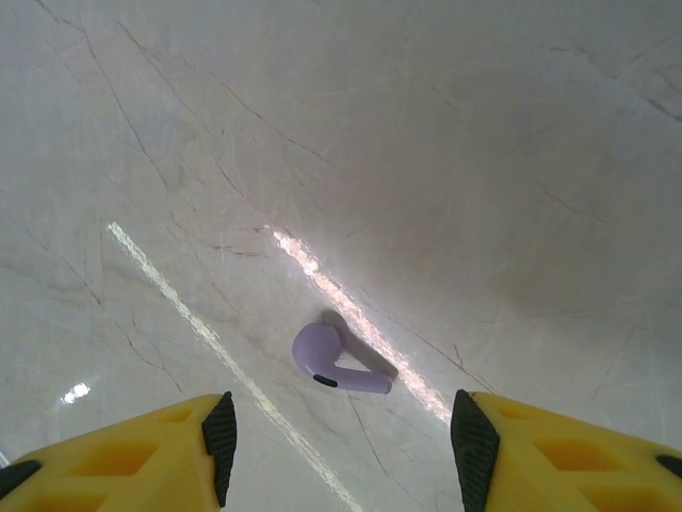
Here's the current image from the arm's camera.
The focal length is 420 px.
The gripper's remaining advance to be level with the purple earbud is 3.6 cm.
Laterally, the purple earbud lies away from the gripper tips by 0.7 cm to the left.
